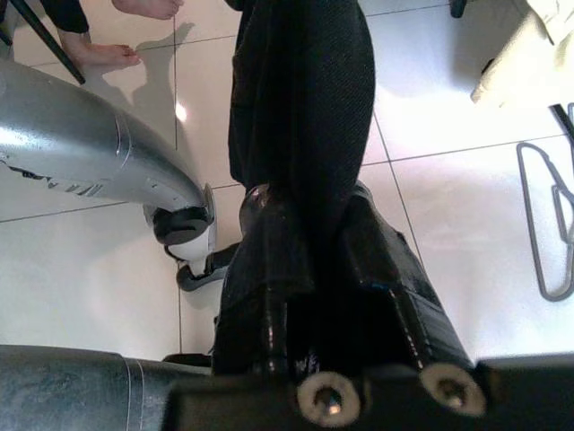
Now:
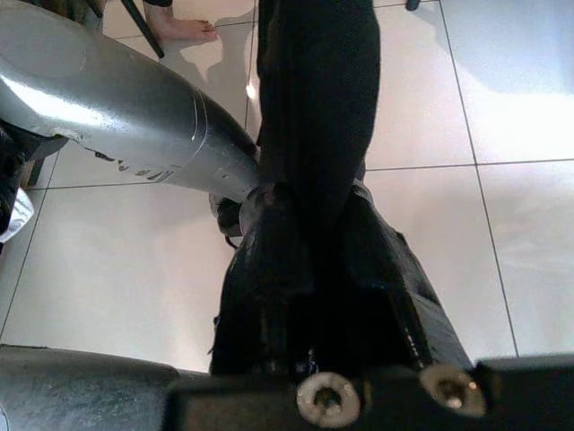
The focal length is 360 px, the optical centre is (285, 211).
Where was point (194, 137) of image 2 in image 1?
[118, 151]
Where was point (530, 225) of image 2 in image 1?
[439, 209]
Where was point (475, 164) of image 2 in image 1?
[389, 161]
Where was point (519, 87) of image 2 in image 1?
[418, 92]
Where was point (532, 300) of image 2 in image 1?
[447, 273]
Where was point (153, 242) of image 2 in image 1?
[90, 268]
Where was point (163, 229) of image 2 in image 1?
[99, 253]
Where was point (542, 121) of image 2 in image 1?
[439, 120]
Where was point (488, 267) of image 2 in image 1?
hidden
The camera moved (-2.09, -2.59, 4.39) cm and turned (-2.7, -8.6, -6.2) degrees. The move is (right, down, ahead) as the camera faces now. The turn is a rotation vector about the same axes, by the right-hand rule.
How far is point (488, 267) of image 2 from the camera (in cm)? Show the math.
Same point in image 1: hidden, so can't triangulate
Depth ≈ 71.7 cm
